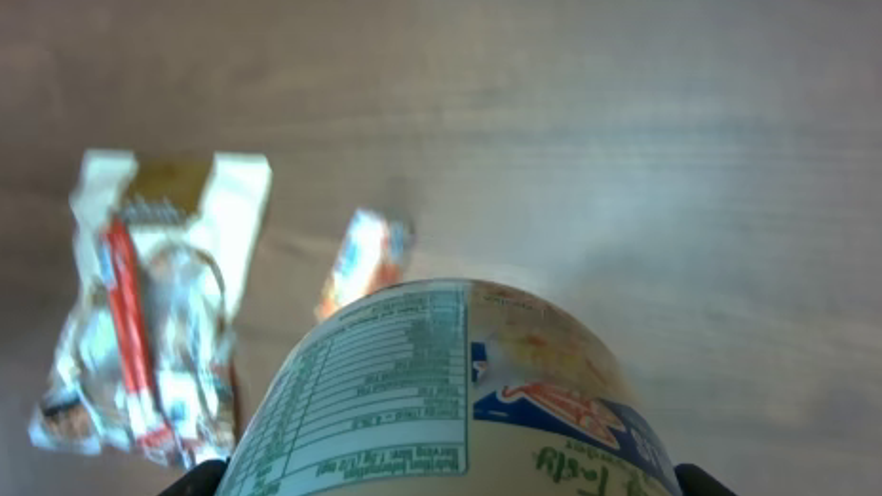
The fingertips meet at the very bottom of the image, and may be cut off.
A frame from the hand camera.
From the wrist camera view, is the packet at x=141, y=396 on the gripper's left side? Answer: Yes
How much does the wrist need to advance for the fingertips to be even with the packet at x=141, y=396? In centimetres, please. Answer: 28.1
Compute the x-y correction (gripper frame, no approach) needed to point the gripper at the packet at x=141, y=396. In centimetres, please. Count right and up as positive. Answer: [-22.4, -18.9]
